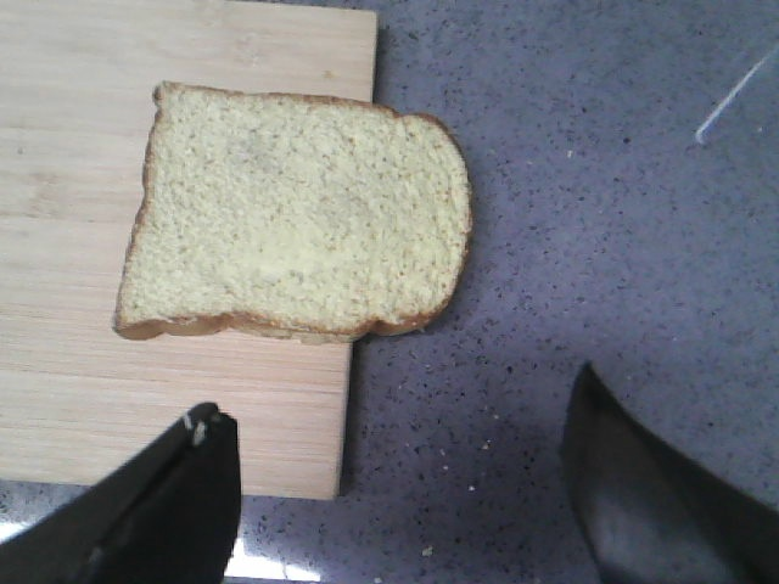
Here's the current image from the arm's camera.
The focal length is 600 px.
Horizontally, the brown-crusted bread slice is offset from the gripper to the left.
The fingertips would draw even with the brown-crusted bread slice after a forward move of 6.0 in.
